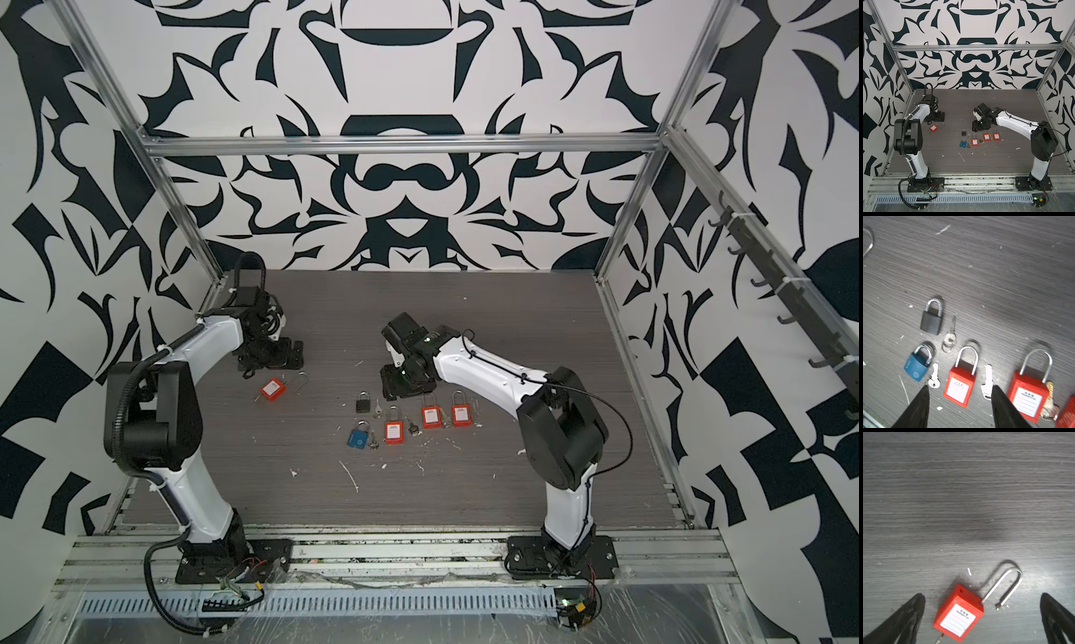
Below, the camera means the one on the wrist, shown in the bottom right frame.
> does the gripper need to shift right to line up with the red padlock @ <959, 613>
No.
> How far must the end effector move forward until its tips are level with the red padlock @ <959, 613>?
1.7 cm.
